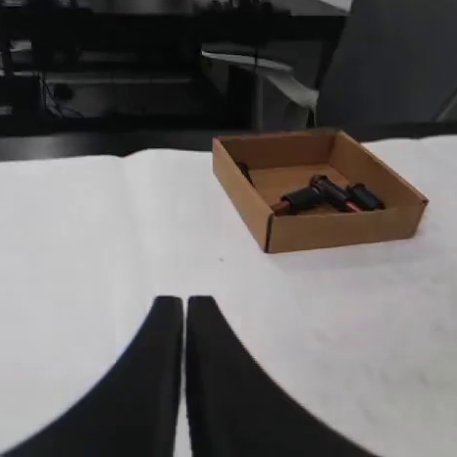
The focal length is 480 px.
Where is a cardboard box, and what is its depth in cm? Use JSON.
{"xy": [281, 160], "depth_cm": 55.5}
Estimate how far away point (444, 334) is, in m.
0.35
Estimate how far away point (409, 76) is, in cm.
99.8
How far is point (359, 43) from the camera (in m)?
1.16
